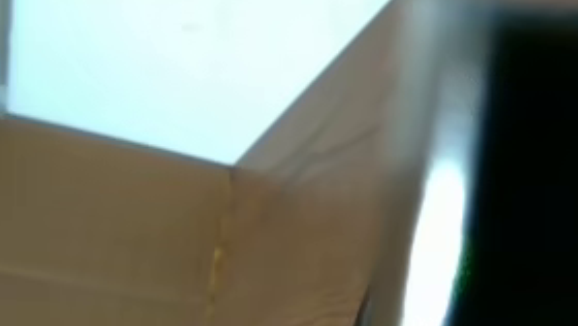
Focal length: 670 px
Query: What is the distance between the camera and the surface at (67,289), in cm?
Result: 92.5 centimetres.
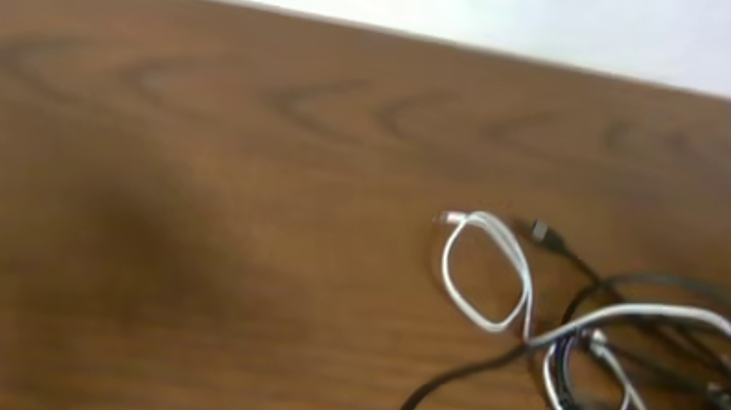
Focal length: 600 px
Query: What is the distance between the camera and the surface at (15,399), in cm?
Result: 27.5 centimetres.
